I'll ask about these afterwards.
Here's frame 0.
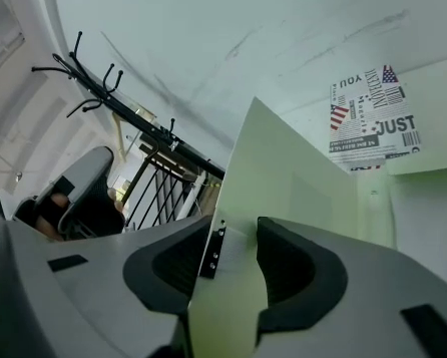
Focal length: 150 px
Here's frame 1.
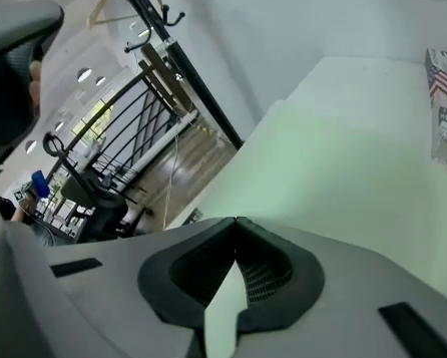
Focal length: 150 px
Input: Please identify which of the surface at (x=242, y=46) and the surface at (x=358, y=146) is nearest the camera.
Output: The surface at (x=358, y=146).
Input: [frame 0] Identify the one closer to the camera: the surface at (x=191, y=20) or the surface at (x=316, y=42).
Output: The surface at (x=316, y=42).
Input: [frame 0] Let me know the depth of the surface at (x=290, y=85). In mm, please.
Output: 373mm.
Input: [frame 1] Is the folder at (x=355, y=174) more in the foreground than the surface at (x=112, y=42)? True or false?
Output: True.
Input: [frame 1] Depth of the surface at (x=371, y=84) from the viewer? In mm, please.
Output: 159mm.
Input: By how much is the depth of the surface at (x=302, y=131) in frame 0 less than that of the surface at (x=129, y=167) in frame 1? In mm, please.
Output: 1775mm.
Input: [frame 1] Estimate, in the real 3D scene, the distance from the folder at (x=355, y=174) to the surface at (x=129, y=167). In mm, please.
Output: 2587mm.
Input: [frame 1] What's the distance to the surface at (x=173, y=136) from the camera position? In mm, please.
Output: 2057mm.
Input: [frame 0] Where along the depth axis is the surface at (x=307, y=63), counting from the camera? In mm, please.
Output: 284mm.
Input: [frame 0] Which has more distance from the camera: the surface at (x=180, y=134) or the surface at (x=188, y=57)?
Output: The surface at (x=180, y=134).
